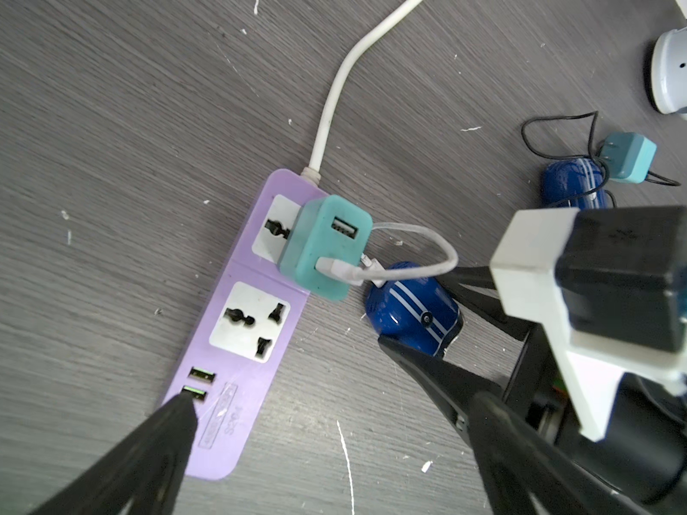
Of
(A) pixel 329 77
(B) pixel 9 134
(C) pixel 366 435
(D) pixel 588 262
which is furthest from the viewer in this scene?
(C) pixel 366 435

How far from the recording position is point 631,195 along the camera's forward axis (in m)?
0.36

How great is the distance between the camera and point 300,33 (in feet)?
0.61

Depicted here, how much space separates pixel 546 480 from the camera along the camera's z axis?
6.5cm

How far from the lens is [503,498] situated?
0.08 meters

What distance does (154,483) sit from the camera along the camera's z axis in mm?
82

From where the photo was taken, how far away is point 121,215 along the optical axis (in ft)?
0.49

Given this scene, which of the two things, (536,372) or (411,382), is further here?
(411,382)

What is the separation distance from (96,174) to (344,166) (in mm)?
146

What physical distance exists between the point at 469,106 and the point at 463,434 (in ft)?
0.76

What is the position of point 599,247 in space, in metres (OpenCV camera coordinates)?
(0.073, -0.003, 0.088)

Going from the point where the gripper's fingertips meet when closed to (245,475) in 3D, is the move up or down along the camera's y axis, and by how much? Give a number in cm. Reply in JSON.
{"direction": "down", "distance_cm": 8.3}

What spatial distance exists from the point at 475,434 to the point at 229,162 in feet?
0.56

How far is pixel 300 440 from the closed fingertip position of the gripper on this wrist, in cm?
12.8

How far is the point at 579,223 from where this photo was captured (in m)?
0.10

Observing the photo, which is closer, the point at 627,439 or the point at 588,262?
the point at 588,262

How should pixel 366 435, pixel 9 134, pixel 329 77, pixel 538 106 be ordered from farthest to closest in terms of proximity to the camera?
pixel 538 106
pixel 366 435
pixel 329 77
pixel 9 134

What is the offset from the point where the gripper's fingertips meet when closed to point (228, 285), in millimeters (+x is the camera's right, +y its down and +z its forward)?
(-54, -34, 49)

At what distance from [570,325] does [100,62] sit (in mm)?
241

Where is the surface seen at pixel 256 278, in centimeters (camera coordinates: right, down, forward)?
(-4.7, 1.0, 15.2)

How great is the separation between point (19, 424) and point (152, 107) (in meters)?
0.17

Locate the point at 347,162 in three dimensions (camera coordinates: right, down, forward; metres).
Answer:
(0.002, -0.064, 0.205)

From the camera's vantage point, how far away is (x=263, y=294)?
15.4cm

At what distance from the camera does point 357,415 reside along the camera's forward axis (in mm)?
219

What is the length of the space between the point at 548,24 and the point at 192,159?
356 mm

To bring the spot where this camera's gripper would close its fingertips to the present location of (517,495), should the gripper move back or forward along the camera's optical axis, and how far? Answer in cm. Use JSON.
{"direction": "back", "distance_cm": 2.3}

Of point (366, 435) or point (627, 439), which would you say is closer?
point (627, 439)
